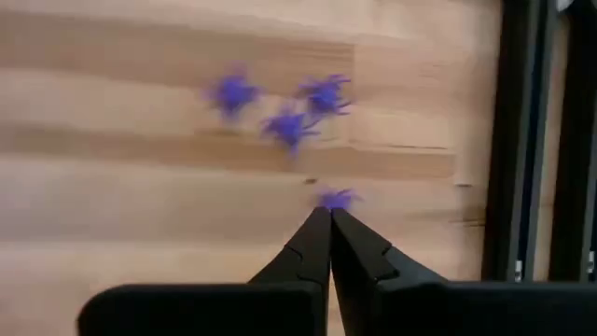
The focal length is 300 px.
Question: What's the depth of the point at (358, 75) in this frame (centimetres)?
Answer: around 18.2 centimetres

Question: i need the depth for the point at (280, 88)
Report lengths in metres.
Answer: around 0.174 metres

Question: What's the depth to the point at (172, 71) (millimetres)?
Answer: around 163 millimetres

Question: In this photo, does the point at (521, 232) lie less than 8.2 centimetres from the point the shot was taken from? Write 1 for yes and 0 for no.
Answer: 0

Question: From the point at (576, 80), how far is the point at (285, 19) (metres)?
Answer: around 0.189 metres

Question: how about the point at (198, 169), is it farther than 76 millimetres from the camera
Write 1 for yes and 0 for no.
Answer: 1

